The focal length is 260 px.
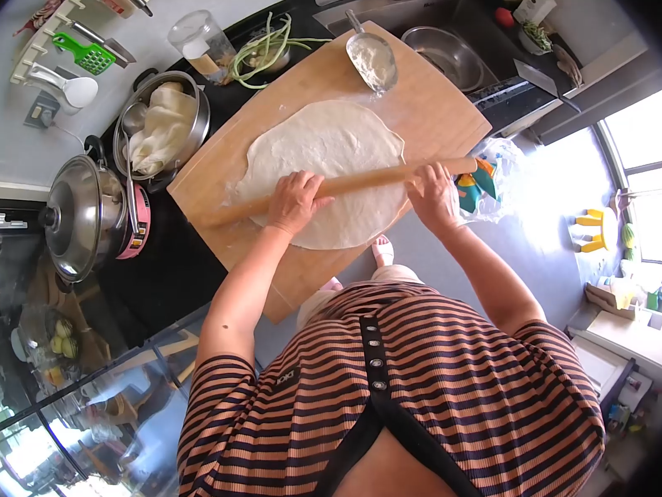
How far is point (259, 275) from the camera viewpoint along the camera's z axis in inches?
14.50

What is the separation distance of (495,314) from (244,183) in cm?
50.3

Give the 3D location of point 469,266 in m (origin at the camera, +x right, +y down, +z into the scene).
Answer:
(0.210, 0.026, 0.348)

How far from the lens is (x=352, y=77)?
1.551 ft

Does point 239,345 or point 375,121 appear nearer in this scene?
point 239,345

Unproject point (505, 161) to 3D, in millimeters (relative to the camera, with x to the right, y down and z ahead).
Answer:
(466, -228, 539)

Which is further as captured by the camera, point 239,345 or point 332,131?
point 332,131

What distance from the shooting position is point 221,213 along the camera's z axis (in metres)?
0.455

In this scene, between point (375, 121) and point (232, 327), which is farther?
point (375, 121)

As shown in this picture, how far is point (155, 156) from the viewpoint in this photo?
16.97 inches

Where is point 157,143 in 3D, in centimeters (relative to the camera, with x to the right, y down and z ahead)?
(-37.8, -23.4, 43.5)

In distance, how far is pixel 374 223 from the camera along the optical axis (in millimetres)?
475

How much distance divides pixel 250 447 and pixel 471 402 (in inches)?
6.93

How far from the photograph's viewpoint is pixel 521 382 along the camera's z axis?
0.151 metres

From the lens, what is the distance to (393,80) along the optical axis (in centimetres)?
43.7

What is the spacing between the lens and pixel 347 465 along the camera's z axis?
0.129 m

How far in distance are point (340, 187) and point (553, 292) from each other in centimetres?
151.0

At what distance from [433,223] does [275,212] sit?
0.846 ft

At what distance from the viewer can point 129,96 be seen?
0.412m

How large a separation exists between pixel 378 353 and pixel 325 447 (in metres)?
0.112

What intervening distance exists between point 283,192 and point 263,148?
130 millimetres
